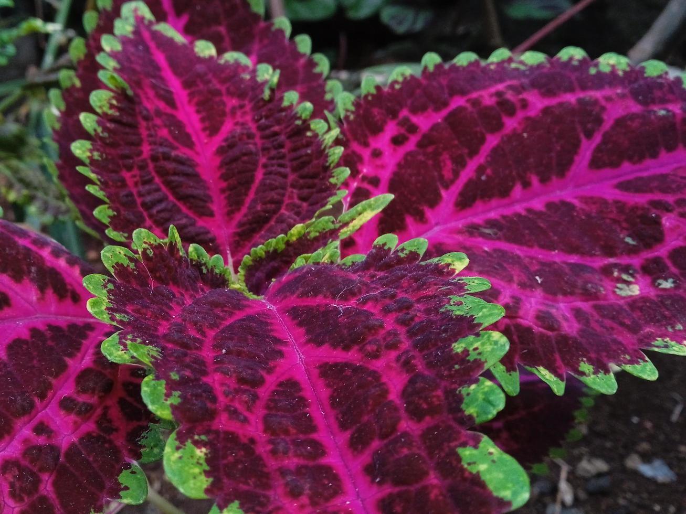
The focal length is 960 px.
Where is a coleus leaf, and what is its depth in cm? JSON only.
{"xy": [199, 143], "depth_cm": 25.1}
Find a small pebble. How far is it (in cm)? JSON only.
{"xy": [657, 471], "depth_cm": 30.8}
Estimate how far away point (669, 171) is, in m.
0.247
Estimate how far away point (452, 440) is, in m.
0.180
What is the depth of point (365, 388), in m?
0.192
